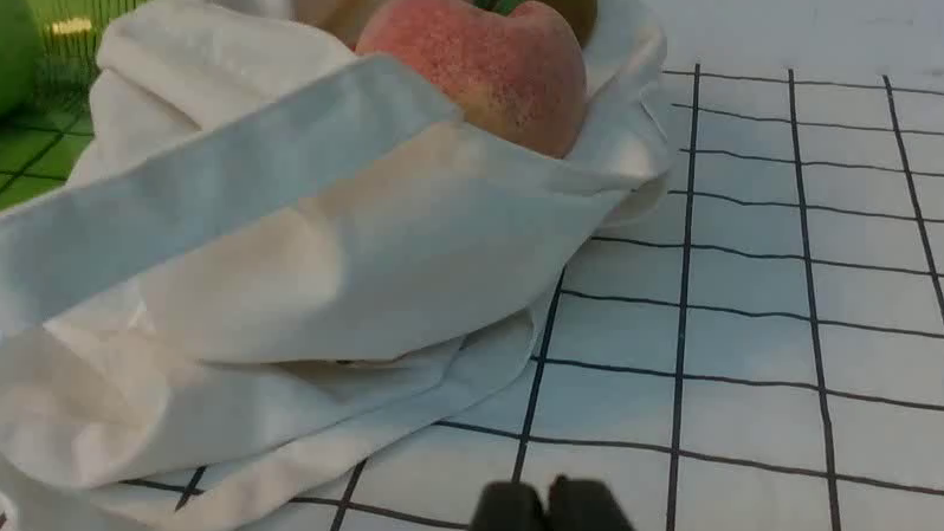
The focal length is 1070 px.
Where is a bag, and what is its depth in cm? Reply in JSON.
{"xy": [264, 297], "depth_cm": 29.1}
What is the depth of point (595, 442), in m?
0.341
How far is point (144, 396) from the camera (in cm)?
30.1
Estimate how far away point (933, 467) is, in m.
0.337
